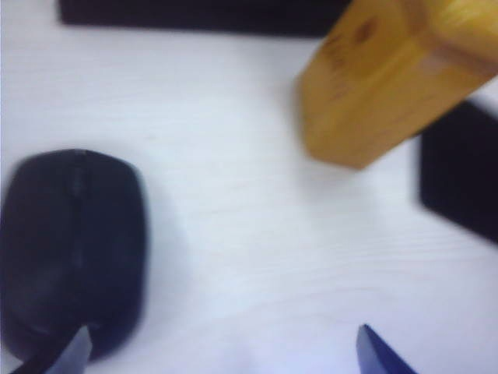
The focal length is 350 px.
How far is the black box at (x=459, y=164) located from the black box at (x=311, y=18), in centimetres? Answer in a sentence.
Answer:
They're about 18.6 cm apart.
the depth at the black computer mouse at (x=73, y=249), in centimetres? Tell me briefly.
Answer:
Depth: 14.4 cm.
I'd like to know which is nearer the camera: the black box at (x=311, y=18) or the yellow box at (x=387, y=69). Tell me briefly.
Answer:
The yellow box, I think.
